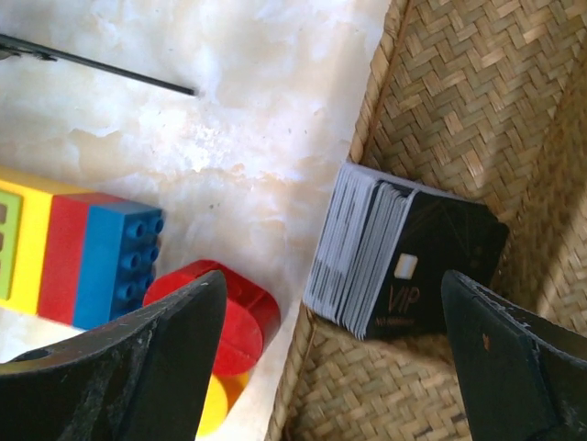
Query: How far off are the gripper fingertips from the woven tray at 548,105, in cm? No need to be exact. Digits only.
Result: 13
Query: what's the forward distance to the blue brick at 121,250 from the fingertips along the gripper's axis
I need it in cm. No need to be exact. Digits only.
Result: 3
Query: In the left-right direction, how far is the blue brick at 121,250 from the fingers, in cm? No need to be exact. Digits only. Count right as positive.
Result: -10
